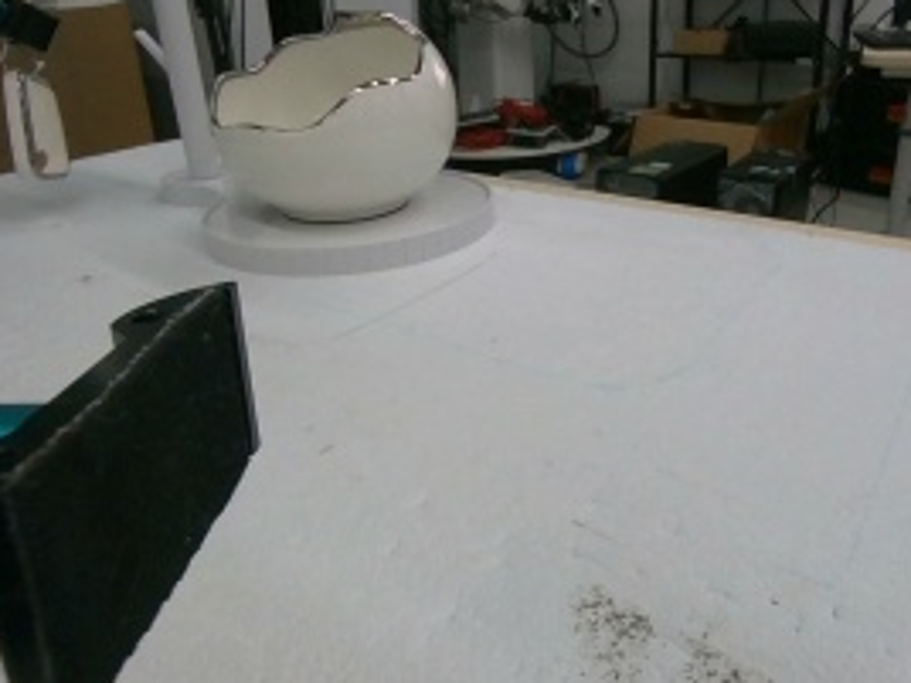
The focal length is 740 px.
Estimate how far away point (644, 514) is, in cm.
19.8
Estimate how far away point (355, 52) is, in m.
0.444
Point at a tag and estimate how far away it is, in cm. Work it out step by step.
Pixel: (35, 120)
Opposite edges: (24, 73), (45, 180)
Apparent span = √((45 - 24)² + (180 - 73)²) = 109 px
Real span ≈ 6.4 cm
Depth = focal length × real span / apparent span = 740 × 6.4 / 109 = 43.4 cm
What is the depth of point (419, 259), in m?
0.381
